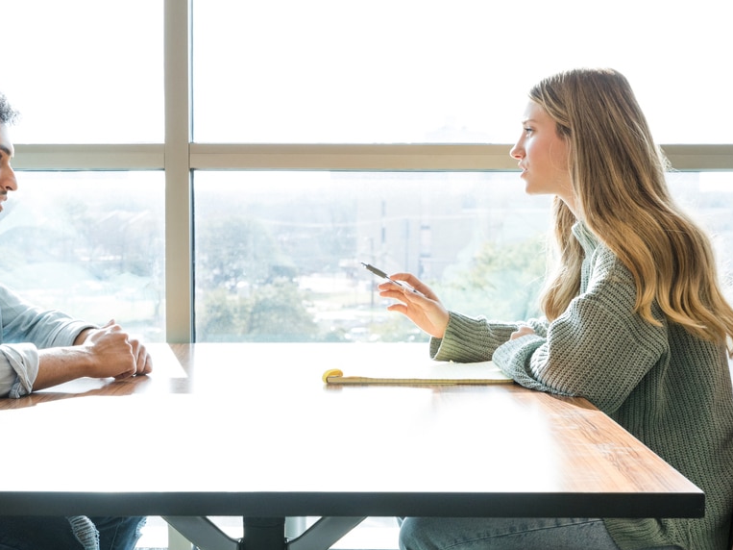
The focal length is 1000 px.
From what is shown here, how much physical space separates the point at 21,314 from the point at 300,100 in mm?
941

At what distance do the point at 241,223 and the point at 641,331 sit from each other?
1291mm

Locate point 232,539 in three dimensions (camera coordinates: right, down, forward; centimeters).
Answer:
(-18, 37, 137)

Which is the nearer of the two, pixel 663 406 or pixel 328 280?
pixel 663 406

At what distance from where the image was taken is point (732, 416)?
1.73m

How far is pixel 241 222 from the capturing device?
267cm

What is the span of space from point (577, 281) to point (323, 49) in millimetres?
985

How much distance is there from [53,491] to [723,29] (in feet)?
7.44

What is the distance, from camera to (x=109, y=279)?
2655 mm

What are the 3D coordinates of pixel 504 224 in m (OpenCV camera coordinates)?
(0.37, -0.13, 2.71)

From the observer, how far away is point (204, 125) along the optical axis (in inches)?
104

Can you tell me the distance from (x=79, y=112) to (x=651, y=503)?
200cm

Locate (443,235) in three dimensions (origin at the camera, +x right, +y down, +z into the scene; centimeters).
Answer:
(20, -11, 270)

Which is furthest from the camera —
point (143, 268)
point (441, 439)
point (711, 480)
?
point (143, 268)

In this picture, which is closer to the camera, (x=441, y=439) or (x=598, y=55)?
(x=441, y=439)

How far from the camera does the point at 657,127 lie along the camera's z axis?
2.70m

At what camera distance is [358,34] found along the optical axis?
106 inches

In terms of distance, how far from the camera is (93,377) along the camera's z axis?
1.83 m

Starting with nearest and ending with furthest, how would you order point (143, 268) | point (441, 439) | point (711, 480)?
point (441, 439), point (711, 480), point (143, 268)

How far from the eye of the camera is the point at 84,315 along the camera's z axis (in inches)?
105

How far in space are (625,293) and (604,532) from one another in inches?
15.2

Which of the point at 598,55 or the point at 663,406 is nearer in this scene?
the point at 663,406

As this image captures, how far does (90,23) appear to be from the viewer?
264 centimetres
